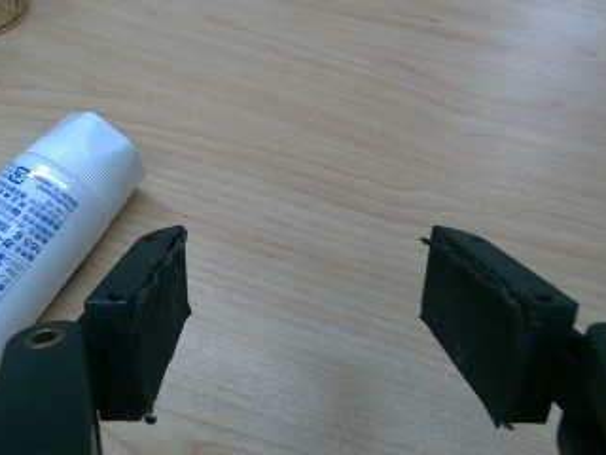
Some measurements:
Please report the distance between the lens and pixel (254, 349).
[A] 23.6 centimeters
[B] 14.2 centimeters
B
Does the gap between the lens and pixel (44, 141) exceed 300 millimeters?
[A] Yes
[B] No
B
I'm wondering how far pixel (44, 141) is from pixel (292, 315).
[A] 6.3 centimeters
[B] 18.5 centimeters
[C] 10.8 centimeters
C
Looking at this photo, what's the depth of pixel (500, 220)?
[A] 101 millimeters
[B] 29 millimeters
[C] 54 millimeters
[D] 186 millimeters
D
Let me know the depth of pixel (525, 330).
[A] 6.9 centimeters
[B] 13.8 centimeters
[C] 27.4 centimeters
A
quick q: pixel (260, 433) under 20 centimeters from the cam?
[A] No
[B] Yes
B
